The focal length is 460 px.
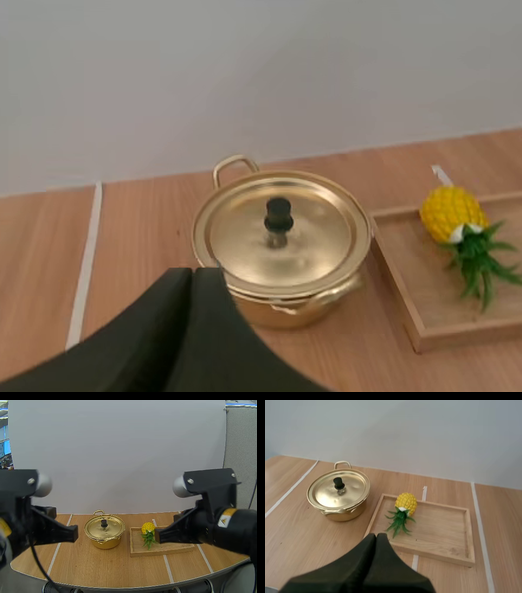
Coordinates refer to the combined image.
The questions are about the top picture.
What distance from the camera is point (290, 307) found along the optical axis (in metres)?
0.39

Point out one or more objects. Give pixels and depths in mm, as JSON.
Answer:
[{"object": "lid", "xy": [282, 230], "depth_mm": 435}]

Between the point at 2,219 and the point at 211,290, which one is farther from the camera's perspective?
the point at 2,219

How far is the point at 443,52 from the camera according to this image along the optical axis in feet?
1.88

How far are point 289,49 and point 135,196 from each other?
0.27 meters

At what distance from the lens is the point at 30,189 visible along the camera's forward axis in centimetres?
61.6

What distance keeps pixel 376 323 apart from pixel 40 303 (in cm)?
34.4

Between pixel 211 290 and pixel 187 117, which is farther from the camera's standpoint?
pixel 187 117

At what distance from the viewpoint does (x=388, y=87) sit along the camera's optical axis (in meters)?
0.59

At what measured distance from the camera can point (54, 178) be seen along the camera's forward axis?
1.997 feet

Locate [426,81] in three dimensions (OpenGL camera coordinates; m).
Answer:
(0.215, 0.150, -0.597)

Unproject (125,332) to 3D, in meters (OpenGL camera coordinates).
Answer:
(-0.024, -0.024, -0.082)

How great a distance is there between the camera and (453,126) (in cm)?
65.6

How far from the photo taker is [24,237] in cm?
55.7

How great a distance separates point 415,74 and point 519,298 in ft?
0.96

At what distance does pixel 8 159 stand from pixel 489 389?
58.6 cm

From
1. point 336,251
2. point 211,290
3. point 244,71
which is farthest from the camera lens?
point 244,71

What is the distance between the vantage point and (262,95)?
575 millimetres
